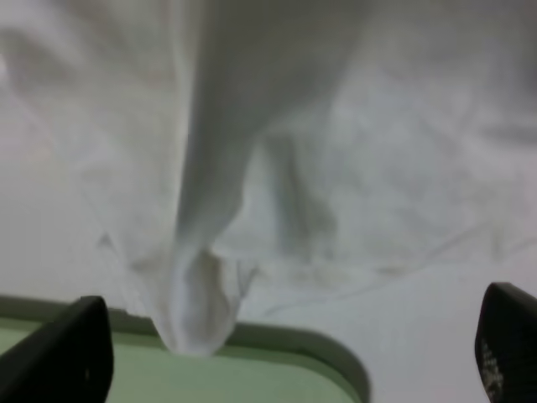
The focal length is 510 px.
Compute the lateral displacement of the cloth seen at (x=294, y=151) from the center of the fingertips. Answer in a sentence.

My estimate is 0.2 inches right.

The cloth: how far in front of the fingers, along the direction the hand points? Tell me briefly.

Something like 3.3 inches.

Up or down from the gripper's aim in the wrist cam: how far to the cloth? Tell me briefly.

0.7 inches up relative to the gripper axis.

